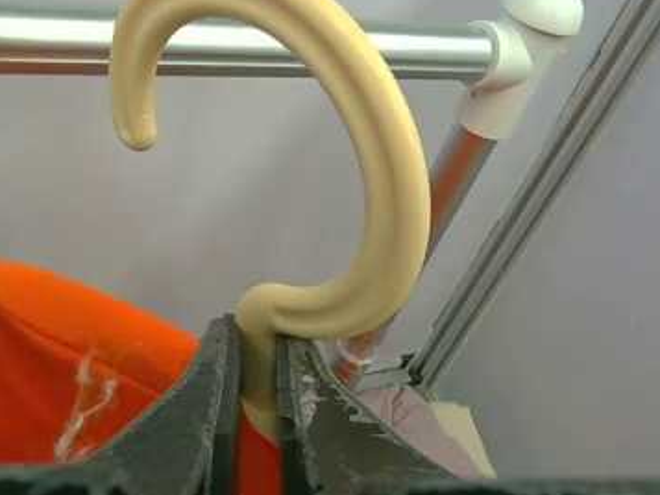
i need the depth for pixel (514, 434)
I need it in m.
0.870 m.
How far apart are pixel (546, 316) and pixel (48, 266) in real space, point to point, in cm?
53.9 cm.
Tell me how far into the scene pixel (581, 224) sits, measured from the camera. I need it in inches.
30.6 in.
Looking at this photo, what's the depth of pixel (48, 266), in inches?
21.1 in.
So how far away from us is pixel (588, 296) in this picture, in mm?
774 mm.
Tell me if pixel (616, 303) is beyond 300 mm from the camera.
Yes.
